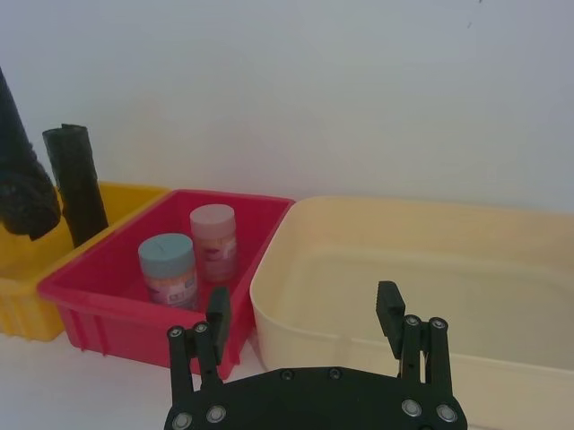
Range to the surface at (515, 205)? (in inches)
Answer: approx. 18.1 in
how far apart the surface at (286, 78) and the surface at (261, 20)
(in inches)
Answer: approx. 2.9 in
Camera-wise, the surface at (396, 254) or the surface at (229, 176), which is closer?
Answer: the surface at (396, 254)
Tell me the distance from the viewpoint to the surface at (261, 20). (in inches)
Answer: approx. 16.9 in
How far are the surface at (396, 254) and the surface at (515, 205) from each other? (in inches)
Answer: approx. 6.8 in
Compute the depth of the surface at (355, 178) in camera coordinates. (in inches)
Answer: approx. 19.3 in
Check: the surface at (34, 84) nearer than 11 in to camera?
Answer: no
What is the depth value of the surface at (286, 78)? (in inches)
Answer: approx. 17.8 in
